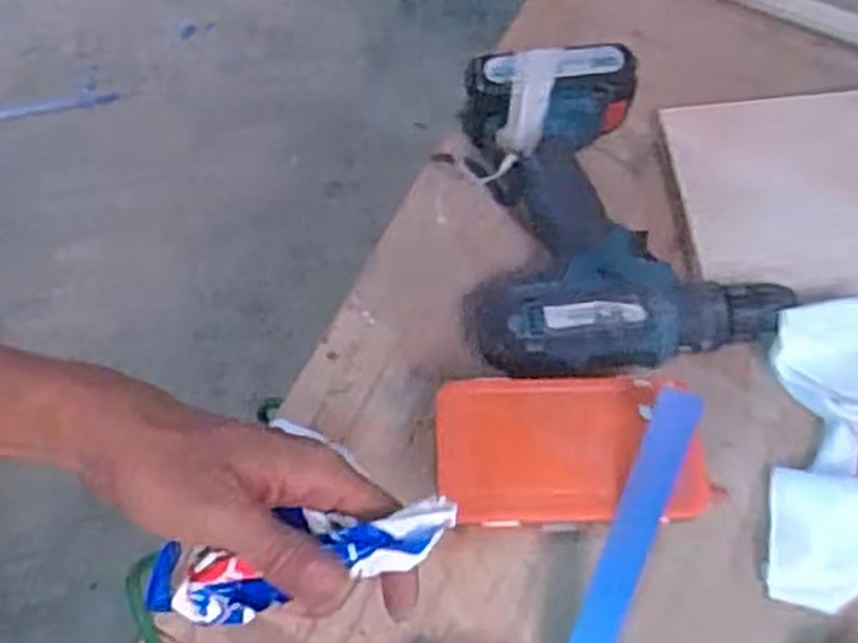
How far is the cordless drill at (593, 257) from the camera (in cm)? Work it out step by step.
Endpoints: (467, 301), (797, 301)
Real span ≈ 20.9 cm
Span in the image = 797 - 467 = 330 px
Focal length ≈ 930 px
Distance = focal length · real span / span in the image = 930 · 20.9 / 330 = 58.9 cm
